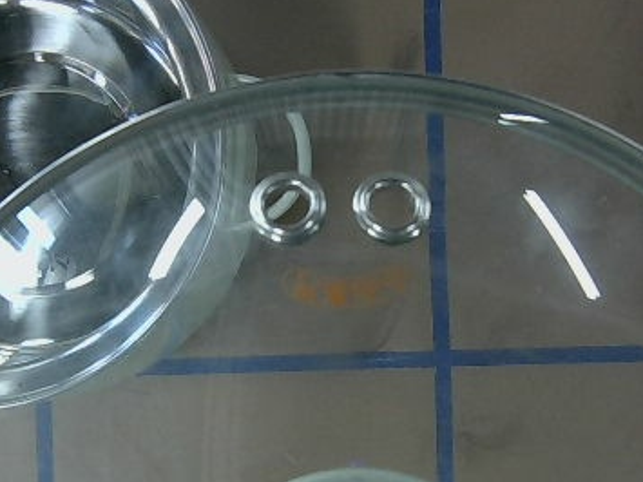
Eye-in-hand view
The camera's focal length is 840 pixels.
Q1. What's the depth of pixel (437, 330) in this frame? Tell me briefly.
A1. 46.0 cm from the camera.

Q2. Compare pixel (183, 84) with pixel (359, 93): which one is closer to the camera? Tell me briefly.
A2. Closer: pixel (359, 93)

Q3. Of pixel (160, 13) and pixel (377, 13), which sits deeper in the scene? Tell me briefly.
A3. Pixel (377, 13) is deeper.

